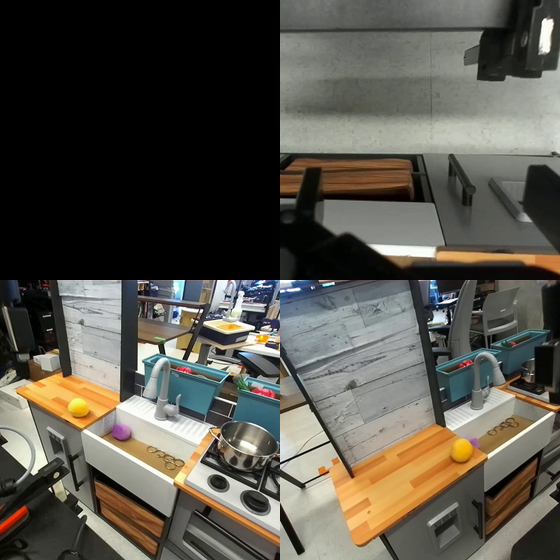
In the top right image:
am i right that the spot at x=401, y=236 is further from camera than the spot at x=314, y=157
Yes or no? no
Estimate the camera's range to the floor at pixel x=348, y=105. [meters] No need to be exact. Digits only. 1.00
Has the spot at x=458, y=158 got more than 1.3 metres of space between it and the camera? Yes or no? no
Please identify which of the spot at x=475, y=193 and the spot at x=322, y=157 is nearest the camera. spot at x=475, y=193
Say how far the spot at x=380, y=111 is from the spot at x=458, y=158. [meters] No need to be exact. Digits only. 0.24
